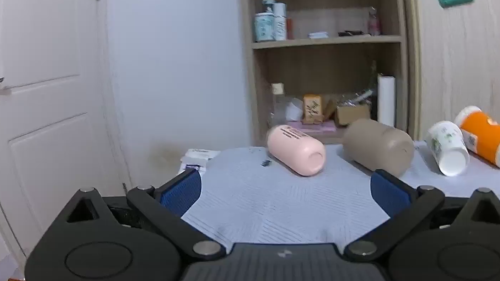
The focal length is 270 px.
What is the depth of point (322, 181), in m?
0.387
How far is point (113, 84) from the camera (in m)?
1.220
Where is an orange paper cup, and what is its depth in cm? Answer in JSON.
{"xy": [485, 137], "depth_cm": 36.0}
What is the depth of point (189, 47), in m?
1.170
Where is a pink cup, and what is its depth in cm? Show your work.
Pixel: (298, 150)
Edge pixels: (287, 166), (304, 133)
Span in pixels = √((304 - 287)² + (166 - 133)²) = 37 px
Real span ≈ 5.9 cm
Distance from the camera = focal length · real span / span in pixels = 270 · 5.9 / 37 = 43.1 cm
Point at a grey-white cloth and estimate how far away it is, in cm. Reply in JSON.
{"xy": [248, 201], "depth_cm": 34.1}
